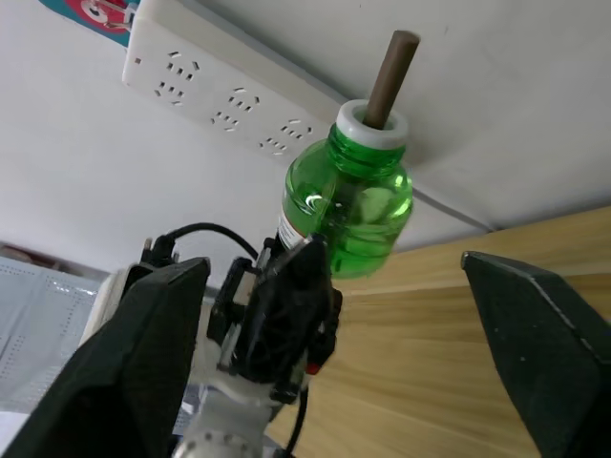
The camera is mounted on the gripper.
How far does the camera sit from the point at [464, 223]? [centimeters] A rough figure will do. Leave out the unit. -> 40
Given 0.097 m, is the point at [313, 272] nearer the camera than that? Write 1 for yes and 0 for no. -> 0
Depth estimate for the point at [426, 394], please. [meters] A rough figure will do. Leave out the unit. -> 0.36
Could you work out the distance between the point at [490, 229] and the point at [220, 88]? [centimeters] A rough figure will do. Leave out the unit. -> 31
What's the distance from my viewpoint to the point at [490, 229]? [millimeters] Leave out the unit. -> 395
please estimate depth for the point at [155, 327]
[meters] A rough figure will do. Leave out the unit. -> 0.07
